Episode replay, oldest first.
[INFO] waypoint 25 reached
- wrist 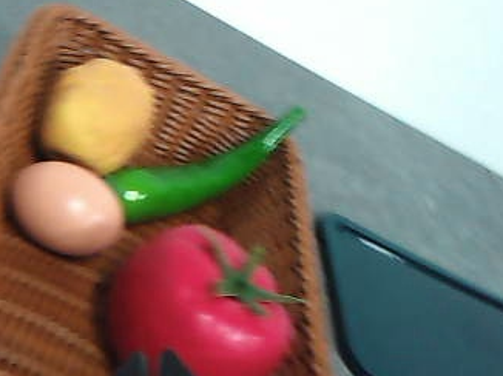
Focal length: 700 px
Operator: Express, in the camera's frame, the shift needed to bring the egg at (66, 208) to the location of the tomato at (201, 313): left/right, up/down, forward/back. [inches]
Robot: 2.4 inches to the right, 1.7 inches down, 1.9 inches back
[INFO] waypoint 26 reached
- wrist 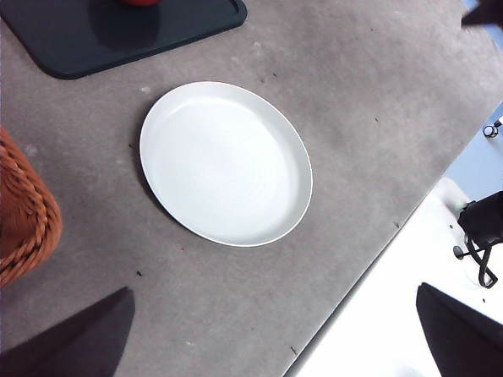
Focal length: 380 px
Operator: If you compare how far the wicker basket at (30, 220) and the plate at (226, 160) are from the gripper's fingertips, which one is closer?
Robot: The wicker basket
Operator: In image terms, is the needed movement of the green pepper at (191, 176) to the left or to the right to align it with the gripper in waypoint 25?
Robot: Left
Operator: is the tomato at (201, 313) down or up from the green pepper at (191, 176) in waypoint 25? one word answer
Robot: Down
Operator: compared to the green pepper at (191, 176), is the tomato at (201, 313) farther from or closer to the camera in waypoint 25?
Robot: Closer
